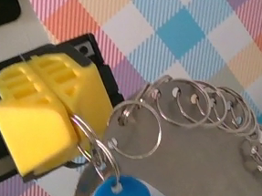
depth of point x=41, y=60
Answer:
About 18.4 cm from the camera.
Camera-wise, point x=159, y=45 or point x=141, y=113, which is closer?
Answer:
Going with point x=141, y=113.
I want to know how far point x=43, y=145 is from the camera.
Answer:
Its depth is about 14.4 cm.
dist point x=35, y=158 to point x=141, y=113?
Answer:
Just about 4.7 cm.
